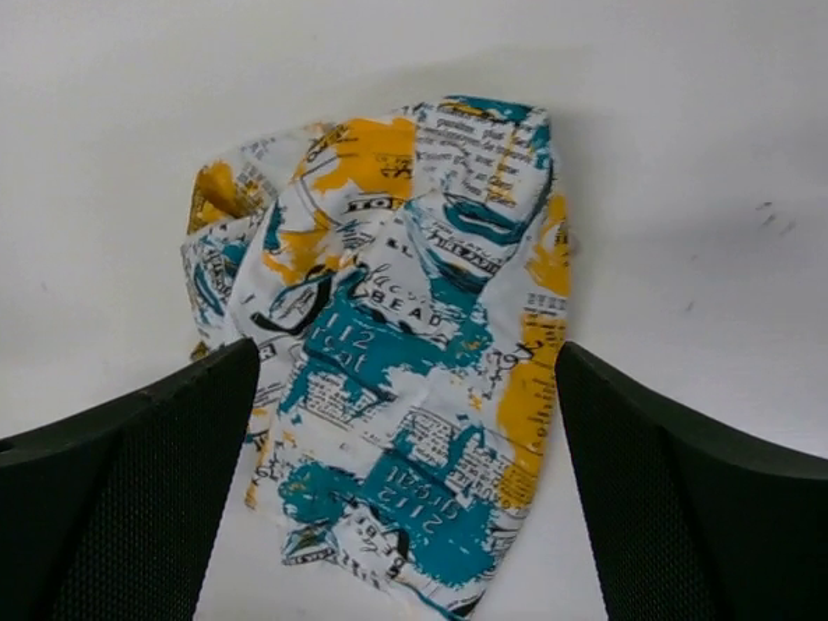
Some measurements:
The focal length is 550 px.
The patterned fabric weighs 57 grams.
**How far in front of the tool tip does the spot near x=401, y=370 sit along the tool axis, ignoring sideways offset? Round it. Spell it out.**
thirteen centimetres

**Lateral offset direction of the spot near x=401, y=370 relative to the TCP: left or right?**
left

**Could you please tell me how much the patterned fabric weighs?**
The patterned fabric weighs 57 grams.

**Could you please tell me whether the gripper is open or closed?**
The gripper is open.

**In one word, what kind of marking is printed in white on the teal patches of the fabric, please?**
Text

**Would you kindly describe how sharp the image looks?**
The image looks slightly soft and grainy.

